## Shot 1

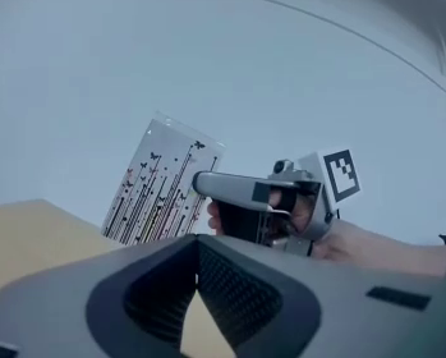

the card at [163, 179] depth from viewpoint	195 mm
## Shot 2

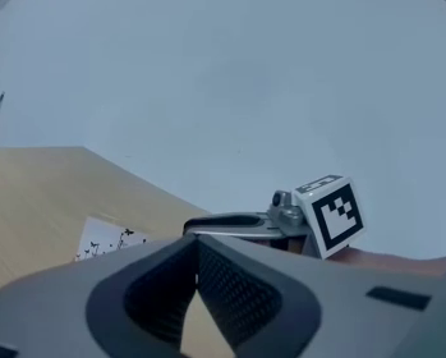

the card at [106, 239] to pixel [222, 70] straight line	635 mm
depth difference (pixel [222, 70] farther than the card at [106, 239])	364 mm
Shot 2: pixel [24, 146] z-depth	828 mm
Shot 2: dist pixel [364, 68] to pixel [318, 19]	248 mm
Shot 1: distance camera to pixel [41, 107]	684 mm
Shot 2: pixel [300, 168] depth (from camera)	676 mm
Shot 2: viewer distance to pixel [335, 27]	542 mm
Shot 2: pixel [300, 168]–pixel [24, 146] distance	1516 mm
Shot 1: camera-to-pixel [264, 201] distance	202 mm
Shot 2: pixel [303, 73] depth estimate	600 mm
